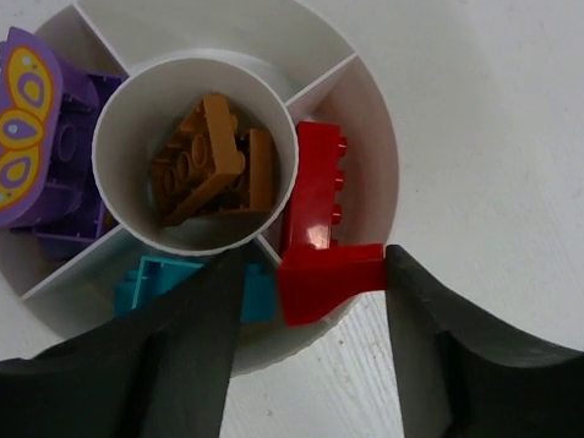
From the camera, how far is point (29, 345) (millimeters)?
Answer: Around 252 millimeters
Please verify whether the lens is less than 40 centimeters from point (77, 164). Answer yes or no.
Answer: Yes
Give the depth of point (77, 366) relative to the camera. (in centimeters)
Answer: Around 6.5 centimeters
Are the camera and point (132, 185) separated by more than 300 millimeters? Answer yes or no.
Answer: No
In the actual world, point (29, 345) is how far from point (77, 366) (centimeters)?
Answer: Around 21.8 centimeters
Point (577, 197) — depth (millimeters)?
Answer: Around 298 millimeters
